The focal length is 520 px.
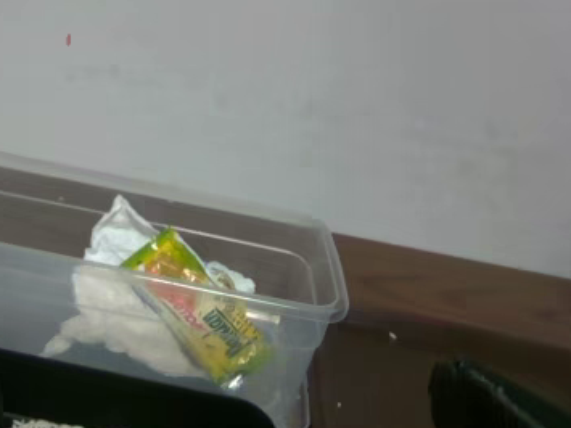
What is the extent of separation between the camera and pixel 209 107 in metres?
0.593

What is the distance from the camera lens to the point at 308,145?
2.035 feet

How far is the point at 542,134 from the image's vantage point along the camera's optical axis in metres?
0.636

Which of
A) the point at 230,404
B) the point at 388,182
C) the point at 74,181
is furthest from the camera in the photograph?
the point at 388,182

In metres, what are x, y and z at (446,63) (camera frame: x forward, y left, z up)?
(0.593, -0.172, 0.164)

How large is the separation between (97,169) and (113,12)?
0.186m

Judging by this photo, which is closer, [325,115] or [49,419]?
[49,419]

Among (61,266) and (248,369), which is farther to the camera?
(248,369)

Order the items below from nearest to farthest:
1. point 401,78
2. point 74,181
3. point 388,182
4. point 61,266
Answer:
1. point 61,266
2. point 74,181
3. point 401,78
4. point 388,182

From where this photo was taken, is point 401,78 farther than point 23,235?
Yes

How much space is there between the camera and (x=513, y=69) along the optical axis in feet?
1.977

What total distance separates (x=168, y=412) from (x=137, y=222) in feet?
0.525

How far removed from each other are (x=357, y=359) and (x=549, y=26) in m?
0.412

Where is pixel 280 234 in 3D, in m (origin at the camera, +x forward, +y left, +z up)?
(0.427, 0.006, -0.016)

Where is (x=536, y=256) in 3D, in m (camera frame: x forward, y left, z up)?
(0.703, -0.310, -0.053)

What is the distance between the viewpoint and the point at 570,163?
25.70 inches

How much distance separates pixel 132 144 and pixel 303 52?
0.223m

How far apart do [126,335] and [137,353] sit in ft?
0.048

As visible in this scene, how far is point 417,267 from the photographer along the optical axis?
637 mm

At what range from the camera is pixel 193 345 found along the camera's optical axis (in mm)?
319

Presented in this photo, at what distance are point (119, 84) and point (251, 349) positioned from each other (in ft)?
1.257

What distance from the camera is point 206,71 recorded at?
577mm

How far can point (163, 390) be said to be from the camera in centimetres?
30.6
